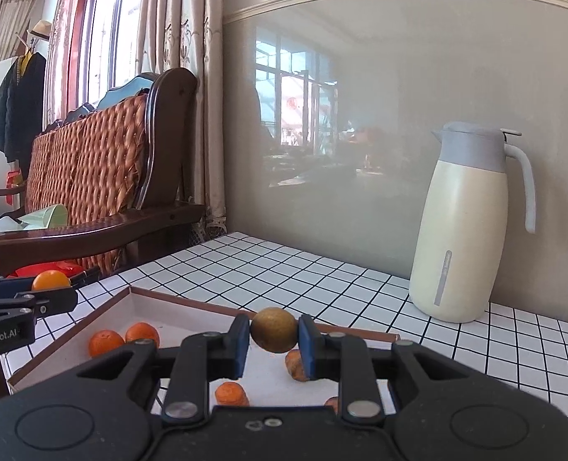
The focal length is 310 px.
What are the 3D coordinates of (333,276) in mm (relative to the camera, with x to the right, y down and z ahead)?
(86, 79, 526)

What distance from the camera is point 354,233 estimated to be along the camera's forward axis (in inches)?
23.62

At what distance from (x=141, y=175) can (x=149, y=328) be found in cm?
46.1

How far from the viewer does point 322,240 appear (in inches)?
25.39

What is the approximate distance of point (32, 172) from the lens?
1.385 metres

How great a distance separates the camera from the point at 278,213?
70.1cm

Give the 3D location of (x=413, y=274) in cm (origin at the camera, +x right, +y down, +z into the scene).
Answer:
(19.6, 6.4, 43.8)

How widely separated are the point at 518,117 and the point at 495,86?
0.204 feet

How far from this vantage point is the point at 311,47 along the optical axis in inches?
22.13

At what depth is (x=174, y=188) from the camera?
2.324 ft

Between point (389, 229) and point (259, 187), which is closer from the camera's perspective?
point (389, 229)

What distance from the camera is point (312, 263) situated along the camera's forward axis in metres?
0.575

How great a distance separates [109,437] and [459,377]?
0.272ft

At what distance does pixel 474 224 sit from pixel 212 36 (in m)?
0.681

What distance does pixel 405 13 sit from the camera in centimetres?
43.4

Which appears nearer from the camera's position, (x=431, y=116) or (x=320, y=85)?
(x=431, y=116)

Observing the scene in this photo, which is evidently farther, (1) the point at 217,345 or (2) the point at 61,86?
(2) the point at 61,86
